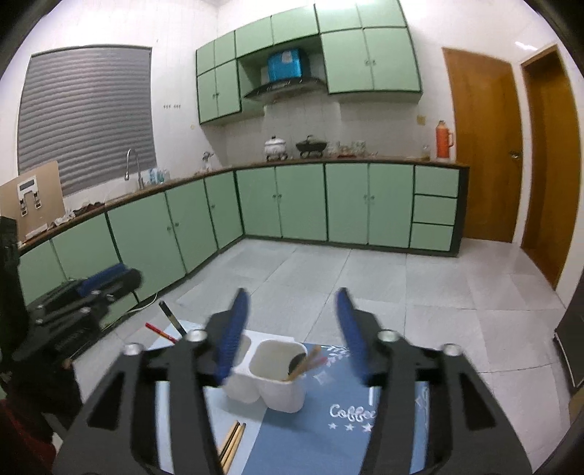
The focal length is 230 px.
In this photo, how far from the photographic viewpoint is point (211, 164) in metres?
2.436

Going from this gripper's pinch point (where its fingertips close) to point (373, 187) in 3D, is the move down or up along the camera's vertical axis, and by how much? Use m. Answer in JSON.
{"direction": "up", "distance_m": 0.443}

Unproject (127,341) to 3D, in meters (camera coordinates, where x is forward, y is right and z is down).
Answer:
(0.995, -1.021, 0.632)

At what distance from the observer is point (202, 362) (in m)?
0.068

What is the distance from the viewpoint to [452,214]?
142.7 centimetres

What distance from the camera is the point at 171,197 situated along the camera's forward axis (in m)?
1.474

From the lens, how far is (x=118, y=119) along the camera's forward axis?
4.330ft

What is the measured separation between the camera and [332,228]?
6.404ft

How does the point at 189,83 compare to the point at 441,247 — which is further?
the point at 189,83

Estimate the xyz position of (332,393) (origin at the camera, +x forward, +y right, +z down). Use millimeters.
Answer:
(311, 67, 262)

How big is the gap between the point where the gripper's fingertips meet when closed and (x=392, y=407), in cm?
8.9

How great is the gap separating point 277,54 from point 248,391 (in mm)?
2505

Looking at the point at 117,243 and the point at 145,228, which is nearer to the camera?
the point at 117,243

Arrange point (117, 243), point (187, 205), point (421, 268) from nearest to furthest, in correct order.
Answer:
point (117, 243) → point (421, 268) → point (187, 205)

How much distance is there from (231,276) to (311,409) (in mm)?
1510

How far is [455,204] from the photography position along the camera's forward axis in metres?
1.390

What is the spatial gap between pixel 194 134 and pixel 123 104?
967 millimetres

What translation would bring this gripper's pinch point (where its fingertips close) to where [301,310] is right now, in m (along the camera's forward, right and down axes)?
(1.140, 0.047, 0.383)

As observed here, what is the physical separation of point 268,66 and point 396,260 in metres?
2.216

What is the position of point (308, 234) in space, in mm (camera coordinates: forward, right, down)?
(2080, 145, -41)

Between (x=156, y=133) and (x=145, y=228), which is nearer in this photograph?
(x=145, y=228)

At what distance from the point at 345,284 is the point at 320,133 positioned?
61.56 inches

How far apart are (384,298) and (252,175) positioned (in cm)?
158.4

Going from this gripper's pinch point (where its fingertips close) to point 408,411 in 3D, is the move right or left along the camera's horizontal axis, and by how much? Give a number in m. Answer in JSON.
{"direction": "right", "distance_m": 0.031}

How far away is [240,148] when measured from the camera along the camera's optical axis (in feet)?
8.526

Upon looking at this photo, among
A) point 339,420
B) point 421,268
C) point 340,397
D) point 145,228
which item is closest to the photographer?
point 339,420

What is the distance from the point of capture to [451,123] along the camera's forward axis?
1526 millimetres
